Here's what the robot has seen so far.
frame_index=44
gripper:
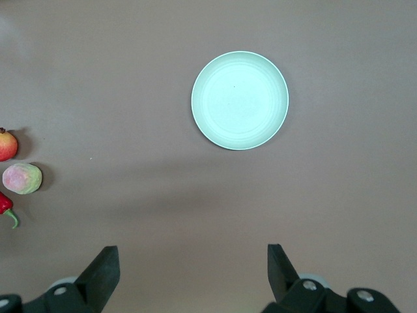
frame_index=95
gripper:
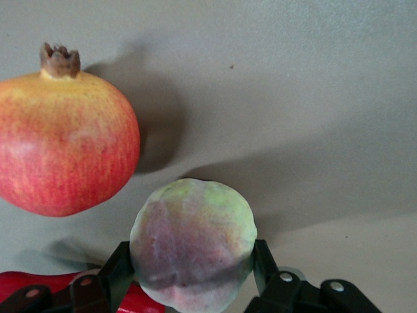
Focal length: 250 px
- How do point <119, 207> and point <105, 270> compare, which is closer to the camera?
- point <105, 270>
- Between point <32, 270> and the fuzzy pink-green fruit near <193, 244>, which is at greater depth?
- point <32, 270>
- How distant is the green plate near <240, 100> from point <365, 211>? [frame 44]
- roughly 42 cm
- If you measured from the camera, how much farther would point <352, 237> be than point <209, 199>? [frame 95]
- roughly 3 cm
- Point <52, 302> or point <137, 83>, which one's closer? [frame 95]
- point <52, 302>
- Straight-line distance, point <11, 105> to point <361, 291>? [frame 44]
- roughly 79 cm
